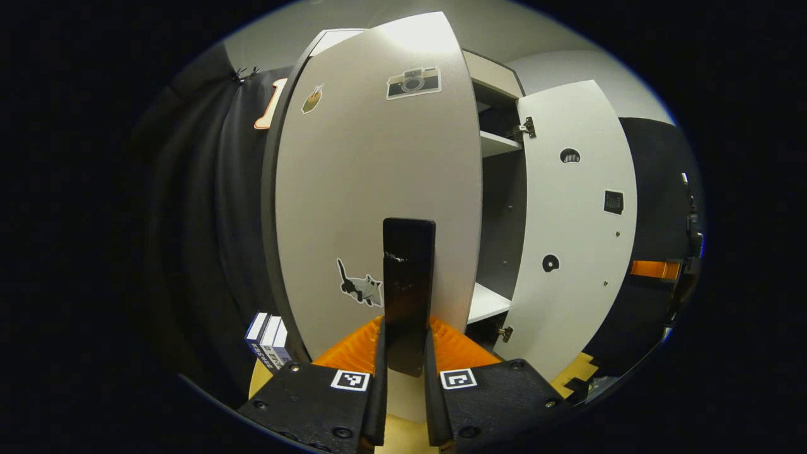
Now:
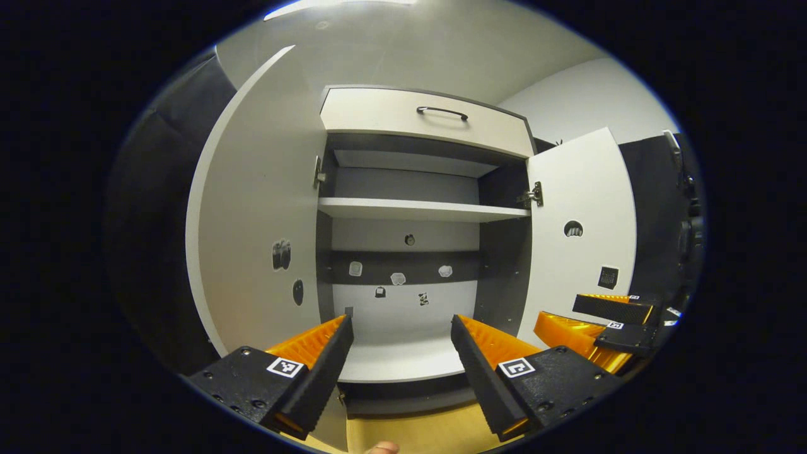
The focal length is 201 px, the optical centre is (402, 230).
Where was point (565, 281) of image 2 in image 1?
[567, 207]
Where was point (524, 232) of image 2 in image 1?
[516, 165]
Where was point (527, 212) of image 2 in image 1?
[519, 144]
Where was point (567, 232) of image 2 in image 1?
[564, 159]
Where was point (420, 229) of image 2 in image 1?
hidden
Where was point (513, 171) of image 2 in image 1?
[502, 112]
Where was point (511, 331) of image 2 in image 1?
[509, 275]
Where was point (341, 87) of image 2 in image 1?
[336, 30]
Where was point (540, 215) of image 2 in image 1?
[533, 146]
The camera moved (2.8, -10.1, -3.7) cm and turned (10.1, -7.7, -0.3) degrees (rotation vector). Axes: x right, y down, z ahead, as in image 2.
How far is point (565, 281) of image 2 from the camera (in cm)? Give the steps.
Same point in image 1: (567, 207)
Lens distortion: too large to triangulate
Depth ~ 26.0 cm
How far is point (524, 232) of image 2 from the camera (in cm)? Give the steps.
Same point in image 1: (516, 165)
Lens distortion: too large to triangulate
Depth ~ 38.8 cm
